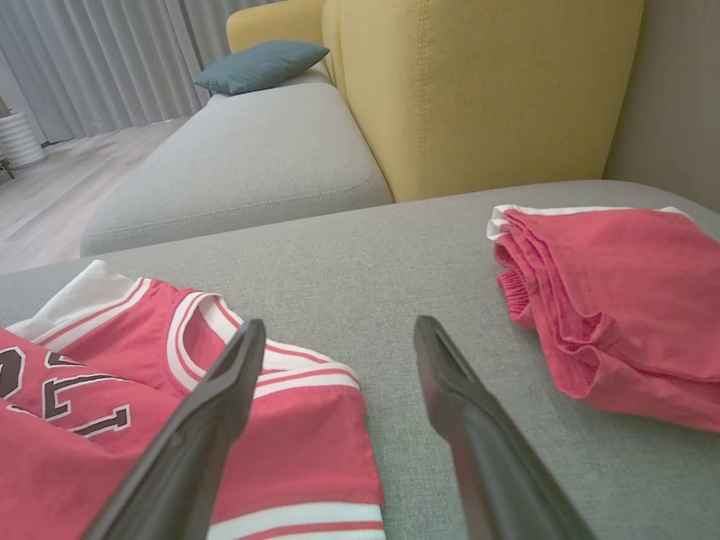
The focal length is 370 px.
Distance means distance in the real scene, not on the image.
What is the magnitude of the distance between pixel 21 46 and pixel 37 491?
14.426 ft

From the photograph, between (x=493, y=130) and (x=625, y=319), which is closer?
(x=625, y=319)

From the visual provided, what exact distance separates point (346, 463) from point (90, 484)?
121mm

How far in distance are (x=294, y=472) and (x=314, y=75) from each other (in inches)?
73.04

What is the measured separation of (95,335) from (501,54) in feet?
1.73

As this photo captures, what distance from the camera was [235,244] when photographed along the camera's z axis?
0.40 meters

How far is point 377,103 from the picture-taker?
2.325 feet

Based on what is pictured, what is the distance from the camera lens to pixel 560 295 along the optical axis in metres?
0.21

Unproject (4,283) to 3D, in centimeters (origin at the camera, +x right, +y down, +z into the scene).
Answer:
(-43.5, 1.4, 41.3)

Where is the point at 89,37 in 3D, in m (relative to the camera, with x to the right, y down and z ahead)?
(-2.263, -1.954, 3.014)

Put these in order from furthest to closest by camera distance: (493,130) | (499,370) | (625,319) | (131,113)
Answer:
(131,113) → (493,130) → (499,370) → (625,319)

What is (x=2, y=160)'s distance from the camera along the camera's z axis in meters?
2.42

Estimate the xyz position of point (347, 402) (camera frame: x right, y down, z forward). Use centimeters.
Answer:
(-0.7, 7.0, 19.0)

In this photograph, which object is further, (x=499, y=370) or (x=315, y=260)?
(x=315, y=260)

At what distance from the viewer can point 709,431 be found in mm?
170

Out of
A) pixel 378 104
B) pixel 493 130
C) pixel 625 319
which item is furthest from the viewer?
pixel 378 104

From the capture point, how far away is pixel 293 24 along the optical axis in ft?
7.99

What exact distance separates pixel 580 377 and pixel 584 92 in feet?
1.53

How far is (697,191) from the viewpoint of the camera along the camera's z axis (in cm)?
46.6

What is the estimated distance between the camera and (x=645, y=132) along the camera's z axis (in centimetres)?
52.0

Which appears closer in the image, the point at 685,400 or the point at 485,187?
the point at 685,400

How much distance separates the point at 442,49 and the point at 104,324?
47.4 centimetres

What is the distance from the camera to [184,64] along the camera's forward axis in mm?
3209
